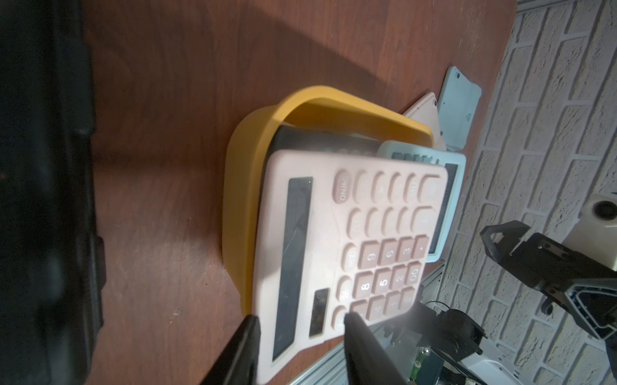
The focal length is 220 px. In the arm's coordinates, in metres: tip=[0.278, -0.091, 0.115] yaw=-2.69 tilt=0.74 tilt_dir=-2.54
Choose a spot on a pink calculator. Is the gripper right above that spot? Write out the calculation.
Pink calculator: pixel (334, 240)
Spot straight below the gripper: (276, 293)
Offset right in the picture: about 0.036 m
Offset up in the picture: about 0.017 m
Picture right, in the arm's axes = (cos(yaw), sin(yaw)) = (cos(-2.69), sin(-2.69)) = (-0.900, -0.436)
Picture up, in the arm's axes = (-sin(yaw), cos(yaw)) = (0.436, -0.900)
Move = offset right * picture right + offset up * picture up = 0.036 * (-0.900, -0.436) + 0.017 * (0.436, -0.900) = (-0.025, -0.031) m
Goal = tip + move = (0.278, -0.091) + (-0.025, -0.031) = (0.253, -0.122) m
Distance to move = sqrt((-0.025)^2 + (-0.031)^2) = 0.040 m
Lined up (within 0.02 m)? 0.040 >= 0.02, so no
